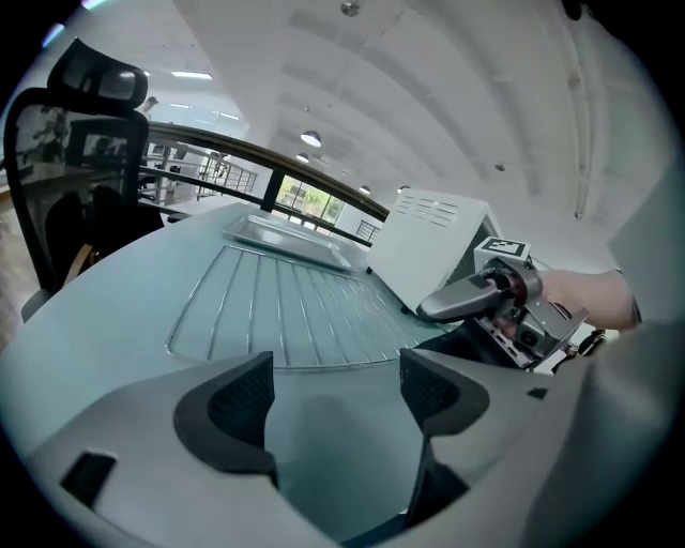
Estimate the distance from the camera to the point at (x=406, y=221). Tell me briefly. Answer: 0.379m.
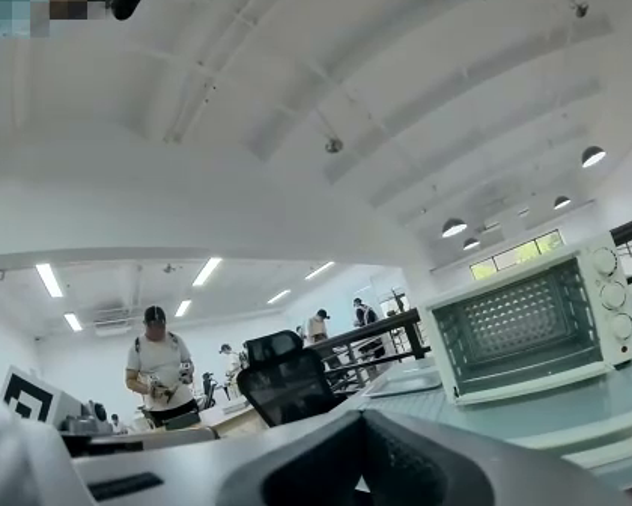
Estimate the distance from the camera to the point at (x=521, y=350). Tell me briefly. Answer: 0.437m.
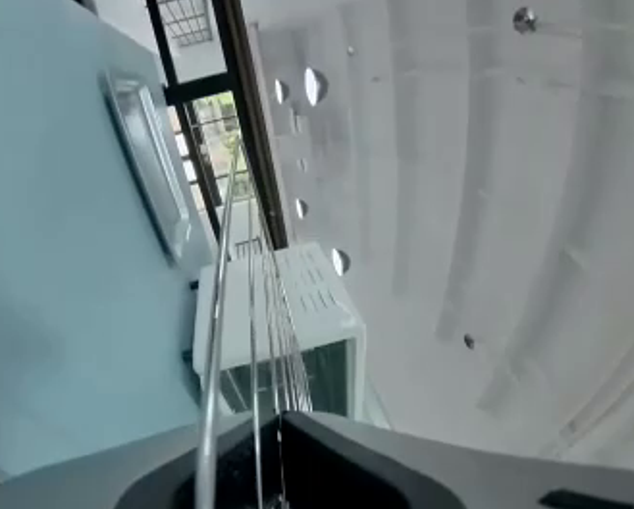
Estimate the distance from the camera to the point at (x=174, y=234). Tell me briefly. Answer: 0.500m.
